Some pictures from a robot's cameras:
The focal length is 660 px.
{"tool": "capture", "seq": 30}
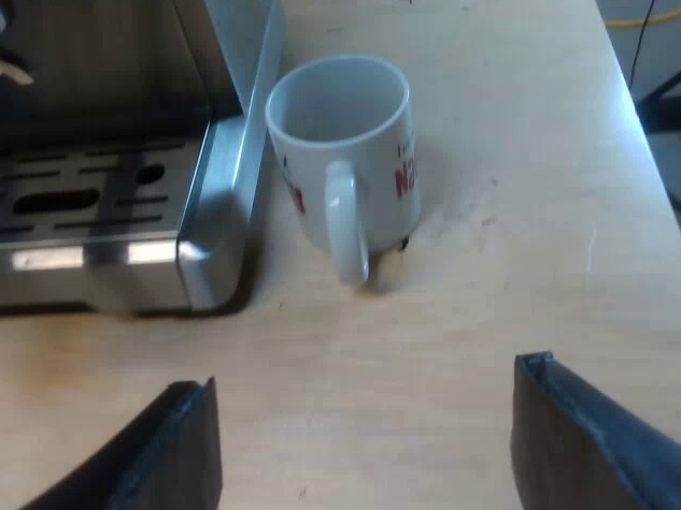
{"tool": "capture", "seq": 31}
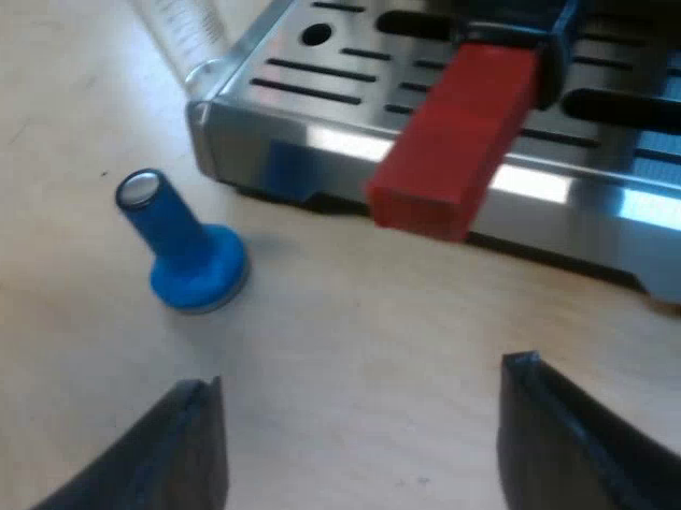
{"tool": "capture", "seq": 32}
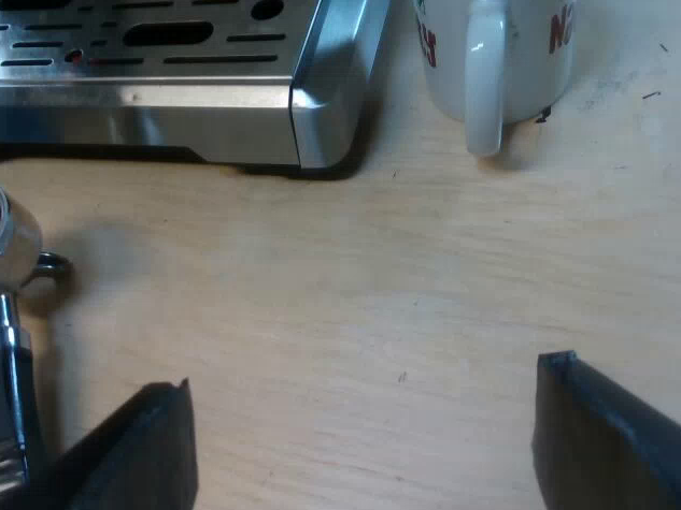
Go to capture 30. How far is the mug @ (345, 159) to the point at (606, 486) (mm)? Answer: 278 mm
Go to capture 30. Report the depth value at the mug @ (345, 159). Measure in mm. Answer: 346 mm
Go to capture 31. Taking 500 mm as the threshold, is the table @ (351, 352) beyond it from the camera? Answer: no
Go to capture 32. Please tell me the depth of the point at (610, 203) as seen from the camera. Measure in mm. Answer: 320 mm
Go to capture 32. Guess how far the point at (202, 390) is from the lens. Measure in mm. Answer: 315 mm
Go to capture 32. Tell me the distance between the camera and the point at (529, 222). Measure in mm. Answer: 324 mm
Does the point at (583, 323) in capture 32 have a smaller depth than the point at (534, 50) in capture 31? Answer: no
